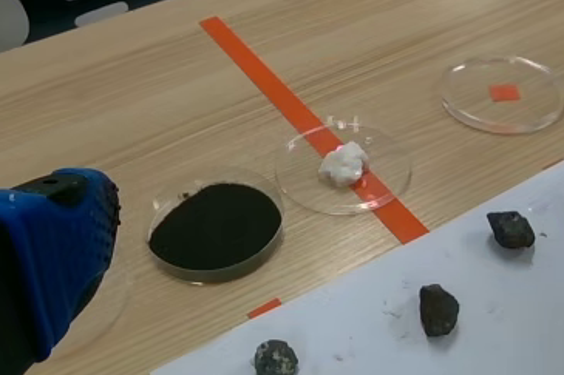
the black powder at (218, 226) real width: 80 mm
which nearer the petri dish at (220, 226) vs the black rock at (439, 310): the black rock
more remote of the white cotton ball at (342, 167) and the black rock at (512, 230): the white cotton ball
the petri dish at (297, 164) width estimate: 91 mm
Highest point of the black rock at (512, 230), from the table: 18 mm
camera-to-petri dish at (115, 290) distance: 355 mm
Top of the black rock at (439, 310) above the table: 18 mm
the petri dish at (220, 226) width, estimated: 85 mm
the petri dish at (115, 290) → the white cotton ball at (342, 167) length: 162 mm
